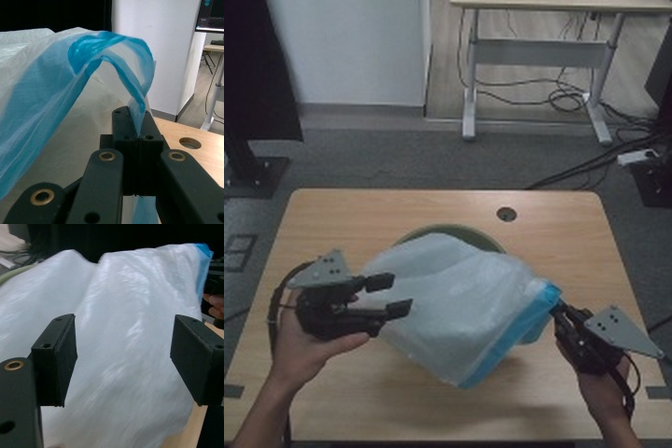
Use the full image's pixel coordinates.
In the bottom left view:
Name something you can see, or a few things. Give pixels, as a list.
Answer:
- white film (125,294)

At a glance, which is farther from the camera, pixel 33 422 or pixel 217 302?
pixel 217 302

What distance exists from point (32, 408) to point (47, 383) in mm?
26

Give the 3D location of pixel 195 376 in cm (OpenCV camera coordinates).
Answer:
(3.7, 1.8, 8.9)

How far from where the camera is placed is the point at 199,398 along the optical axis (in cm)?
8.6

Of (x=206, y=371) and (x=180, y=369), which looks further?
(x=180, y=369)

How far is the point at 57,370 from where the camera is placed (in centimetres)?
8.0

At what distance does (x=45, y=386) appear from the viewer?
82 mm

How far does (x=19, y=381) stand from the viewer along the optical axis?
0.066 m

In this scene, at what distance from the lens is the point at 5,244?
2.044 meters

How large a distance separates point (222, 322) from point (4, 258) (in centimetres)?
205.3

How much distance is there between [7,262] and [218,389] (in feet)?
6.766

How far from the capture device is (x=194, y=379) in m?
0.090

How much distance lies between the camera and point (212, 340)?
0.275 ft

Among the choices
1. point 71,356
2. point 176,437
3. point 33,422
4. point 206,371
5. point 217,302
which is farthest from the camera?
point 176,437

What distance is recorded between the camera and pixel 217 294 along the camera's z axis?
11.05 inches

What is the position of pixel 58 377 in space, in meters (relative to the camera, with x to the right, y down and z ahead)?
(-0.022, 0.017, 0.081)
